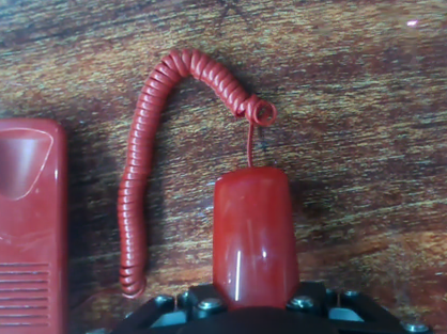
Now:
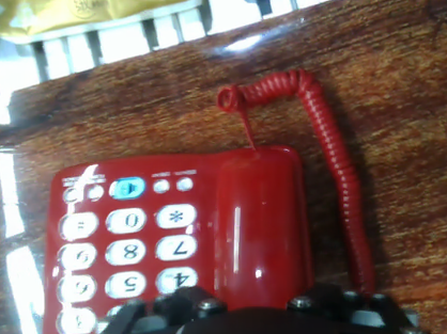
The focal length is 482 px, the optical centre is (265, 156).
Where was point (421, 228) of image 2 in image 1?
[195, 214]
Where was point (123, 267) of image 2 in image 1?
out of view
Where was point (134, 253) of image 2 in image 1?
out of view
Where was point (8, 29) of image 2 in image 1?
out of view
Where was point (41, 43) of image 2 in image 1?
out of view
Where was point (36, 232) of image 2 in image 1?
out of view
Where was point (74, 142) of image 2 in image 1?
out of view
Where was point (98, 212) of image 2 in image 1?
out of view
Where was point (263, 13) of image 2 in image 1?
out of view
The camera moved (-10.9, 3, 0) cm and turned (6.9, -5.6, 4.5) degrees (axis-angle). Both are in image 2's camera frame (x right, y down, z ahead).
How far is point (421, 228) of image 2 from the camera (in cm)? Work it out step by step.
Match in image 1: (195, 214)
Lens distortion: small
Corrected for the turn = (195, 214) rotated by (-6.9, 5.6, -4.5) degrees = (249, 277)
Parallax in x = 249 − 421 = -172 px
Pixels from centre = 249 − 265 = -16 px
Depth = (focal length × move right − pixels from centre × move ahead) / parallax = (482 × (-10.9) − (-16) × 0) / (-172) = (-5253.8 − 0) / (-172) = -5253.8 / (-172) = 30.5 cm
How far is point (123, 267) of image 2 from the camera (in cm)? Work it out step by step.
Match in image 1: out of view, so can't triangulate
Depth ≈ 28.2 cm
